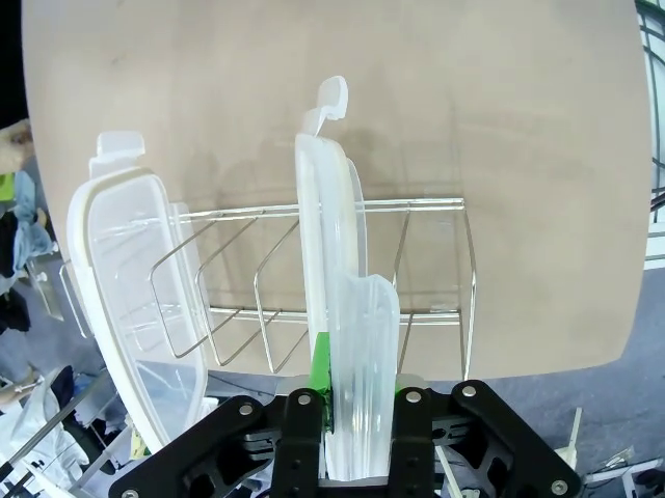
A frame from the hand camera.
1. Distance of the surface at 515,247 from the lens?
roughly 24.7 centimeters
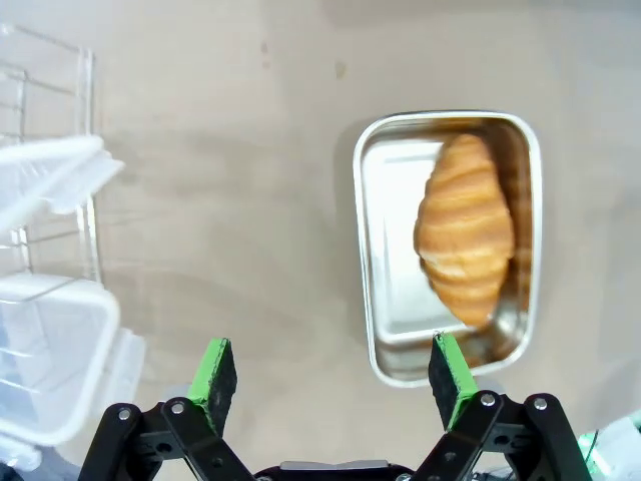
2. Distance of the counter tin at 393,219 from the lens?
roughly 27.1 centimeters
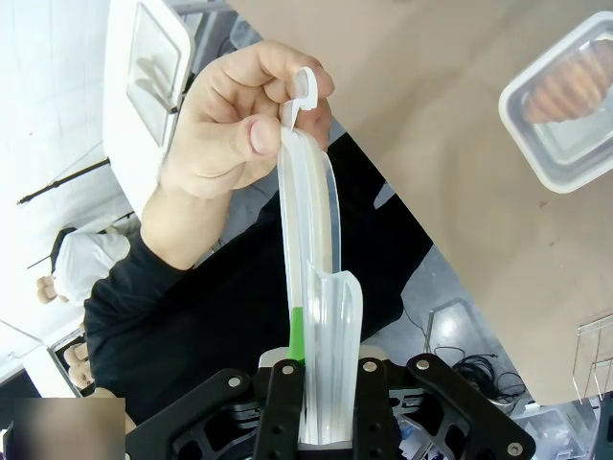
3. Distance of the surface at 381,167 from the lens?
roughly 53.4 centimeters
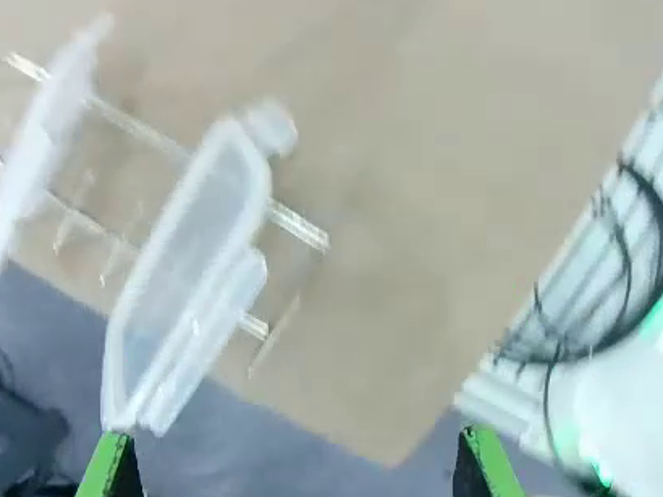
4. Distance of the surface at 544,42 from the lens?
roughly 37.4 centimeters
